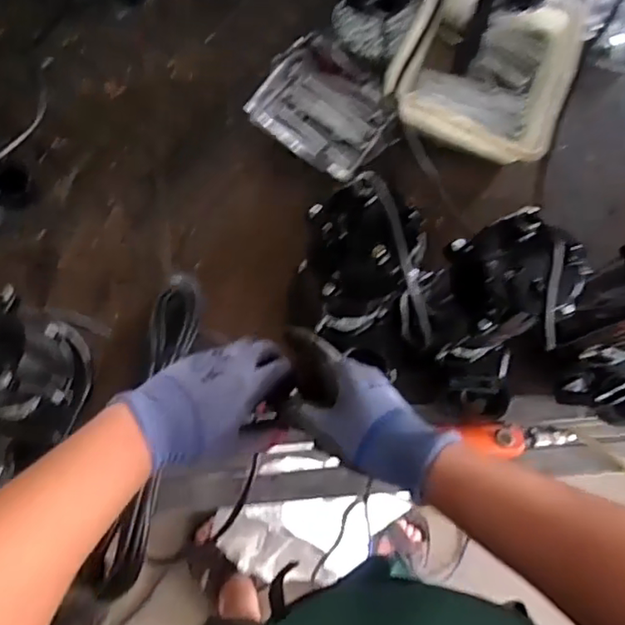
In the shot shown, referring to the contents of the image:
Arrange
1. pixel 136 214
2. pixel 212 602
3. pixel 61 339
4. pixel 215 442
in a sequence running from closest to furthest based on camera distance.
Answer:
pixel 215 442 < pixel 61 339 < pixel 136 214 < pixel 212 602

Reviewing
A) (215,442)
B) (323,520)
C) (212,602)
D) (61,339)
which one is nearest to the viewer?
(215,442)

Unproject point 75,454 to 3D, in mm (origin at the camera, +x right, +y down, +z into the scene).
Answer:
(-169, 100, 409)

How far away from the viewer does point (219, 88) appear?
0.797 meters

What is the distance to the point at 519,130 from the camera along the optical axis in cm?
79.4

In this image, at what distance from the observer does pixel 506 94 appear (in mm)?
832

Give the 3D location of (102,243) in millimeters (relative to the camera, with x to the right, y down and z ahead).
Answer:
(-272, -88, 725)

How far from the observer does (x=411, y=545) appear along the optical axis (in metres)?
1.399

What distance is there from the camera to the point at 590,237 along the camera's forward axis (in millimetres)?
801

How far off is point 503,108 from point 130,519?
715mm

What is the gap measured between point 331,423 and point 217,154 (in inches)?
17.41

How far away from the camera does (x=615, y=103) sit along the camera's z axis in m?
0.873

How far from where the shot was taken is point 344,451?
18.91 inches

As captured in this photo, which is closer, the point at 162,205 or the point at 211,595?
the point at 162,205

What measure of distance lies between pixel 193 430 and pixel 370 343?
0.251 m

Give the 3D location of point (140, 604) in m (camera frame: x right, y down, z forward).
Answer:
(-0.389, 0.651, 1.335)

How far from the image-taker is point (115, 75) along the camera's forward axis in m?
0.788

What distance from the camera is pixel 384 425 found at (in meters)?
0.471

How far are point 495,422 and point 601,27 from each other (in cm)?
59.8

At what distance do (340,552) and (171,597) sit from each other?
41.8 cm

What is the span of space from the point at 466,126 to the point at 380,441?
17.42 inches

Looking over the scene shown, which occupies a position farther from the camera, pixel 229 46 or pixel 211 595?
pixel 211 595

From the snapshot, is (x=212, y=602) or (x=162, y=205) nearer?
(x=162, y=205)
